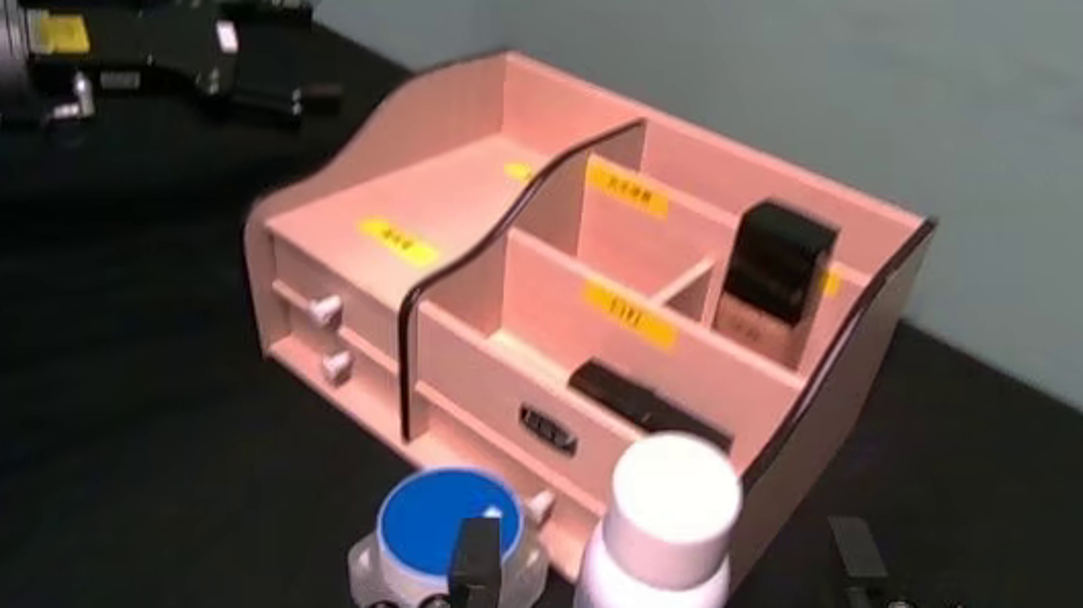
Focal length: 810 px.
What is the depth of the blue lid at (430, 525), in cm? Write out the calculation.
True size ≈ 5.2 cm
Edge pixels: (381, 542), (515, 498)
Size in pixels = √((515 − 381)² + (542 − 498)²) = 141 px
Depth = focal length × true size / size in pixels = 810 × 5.2 / 141 = 29.9 cm
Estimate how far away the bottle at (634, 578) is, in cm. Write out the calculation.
True size ≈ 4.1 cm
Edge pixels: (583, 570), (728, 595)
Size in pixels = √((728 − 583)² + (595 − 570)²) = 147 px
Depth = focal length × true size / size in pixels = 810 × 4.1 / 147 = 22.6 cm
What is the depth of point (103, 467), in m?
0.364
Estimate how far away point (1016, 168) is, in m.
0.490
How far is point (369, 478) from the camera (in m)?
0.381
